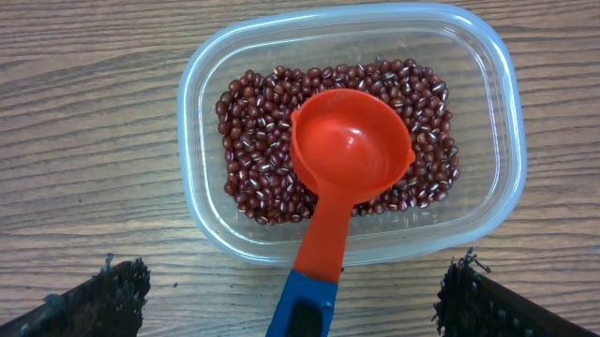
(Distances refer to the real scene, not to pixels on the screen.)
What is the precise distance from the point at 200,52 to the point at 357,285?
0.570 ft

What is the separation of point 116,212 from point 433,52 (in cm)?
22.4

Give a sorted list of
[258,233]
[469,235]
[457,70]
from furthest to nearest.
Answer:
[258,233] → [457,70] → [469,235]

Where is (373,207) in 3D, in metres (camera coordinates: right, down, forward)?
(0.046, 0.024, 0.185)

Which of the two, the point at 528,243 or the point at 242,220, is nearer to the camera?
the point at 242,220

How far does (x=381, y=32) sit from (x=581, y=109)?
17.8cm

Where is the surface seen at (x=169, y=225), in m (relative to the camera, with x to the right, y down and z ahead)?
(-0.088, 0.040, 0.209)

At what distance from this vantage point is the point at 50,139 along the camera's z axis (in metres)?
0.211

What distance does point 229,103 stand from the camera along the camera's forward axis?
0.557 feet

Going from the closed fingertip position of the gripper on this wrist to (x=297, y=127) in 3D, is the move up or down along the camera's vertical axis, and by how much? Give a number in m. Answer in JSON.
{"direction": "up", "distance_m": 0.055}

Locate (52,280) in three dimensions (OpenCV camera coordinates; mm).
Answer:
(-167, 78, 206)

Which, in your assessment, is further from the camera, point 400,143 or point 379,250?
point 400,143

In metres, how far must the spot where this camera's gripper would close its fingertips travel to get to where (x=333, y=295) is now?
0.036

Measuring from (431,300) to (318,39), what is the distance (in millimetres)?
186

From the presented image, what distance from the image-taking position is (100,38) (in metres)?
0.215

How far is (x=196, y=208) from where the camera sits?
13.6 cm

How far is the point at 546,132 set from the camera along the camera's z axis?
8.51 inches

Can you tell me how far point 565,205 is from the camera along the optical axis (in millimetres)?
214

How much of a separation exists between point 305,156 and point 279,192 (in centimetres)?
3.1

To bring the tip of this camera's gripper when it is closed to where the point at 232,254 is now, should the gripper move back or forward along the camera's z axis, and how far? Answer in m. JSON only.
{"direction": "forward", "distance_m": 0.043}

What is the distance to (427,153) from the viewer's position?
183 millimetres

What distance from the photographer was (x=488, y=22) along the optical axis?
0.220m

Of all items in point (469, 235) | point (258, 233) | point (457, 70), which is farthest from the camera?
point (258, 233)

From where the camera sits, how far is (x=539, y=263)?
211 mm

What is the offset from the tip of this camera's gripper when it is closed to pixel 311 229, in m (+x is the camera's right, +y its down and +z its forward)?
(0.006, -0.007, 0.040)

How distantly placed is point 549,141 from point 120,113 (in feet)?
1.003
